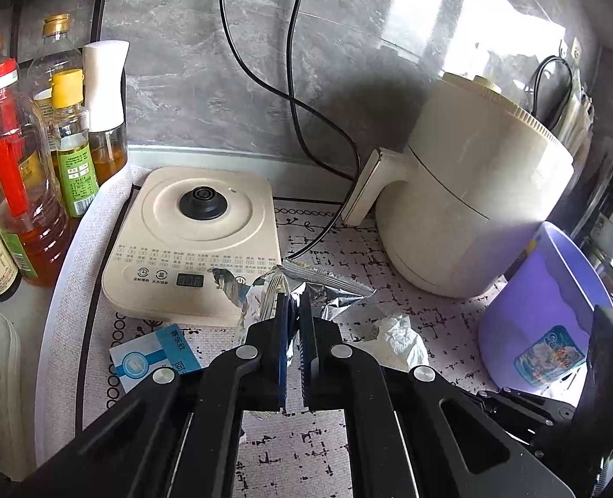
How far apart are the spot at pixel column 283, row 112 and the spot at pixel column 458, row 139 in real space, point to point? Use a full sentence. From the spot at pixel column 283, row 112 to the spot at pixel column 458, row 139 it is 8.9 in.
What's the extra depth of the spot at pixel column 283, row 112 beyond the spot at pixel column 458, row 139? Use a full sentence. The depth of the spot at pixel column 283, row 112 exceeds that of the spot at pixel column 458, row 139 by 3.9 in.
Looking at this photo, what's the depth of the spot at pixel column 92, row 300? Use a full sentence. The z-distance from the camera to the spot at pixel column 92, row 300 is 7.5 in.
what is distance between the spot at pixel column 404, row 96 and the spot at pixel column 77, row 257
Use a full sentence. From the spot at pixel column 404, row 96 to the spot at pixel column 77, row 257 it is 18.4 in.
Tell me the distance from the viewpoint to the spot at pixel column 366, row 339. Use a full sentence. From the look of it, the spot at pixel column 366, row 339 is 10.3 in from the camera.
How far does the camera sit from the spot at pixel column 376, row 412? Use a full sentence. The distance between the camera and the spot at pixel column 376, row 412 comes out to 2.3 in.
